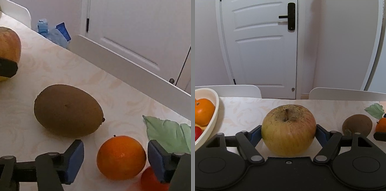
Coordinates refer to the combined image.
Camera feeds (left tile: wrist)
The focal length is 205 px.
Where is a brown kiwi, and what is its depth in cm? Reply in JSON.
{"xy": [68, 110], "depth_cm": 17.0}
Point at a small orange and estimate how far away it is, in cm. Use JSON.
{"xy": [121, 156], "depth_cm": 14.2}
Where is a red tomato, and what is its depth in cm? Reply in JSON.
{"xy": [151, 183], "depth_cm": 14.7}
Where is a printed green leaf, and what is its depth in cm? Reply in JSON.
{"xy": [172, 133], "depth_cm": 20.3}
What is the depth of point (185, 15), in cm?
98.6
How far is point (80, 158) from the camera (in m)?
0.117
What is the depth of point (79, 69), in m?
0.261
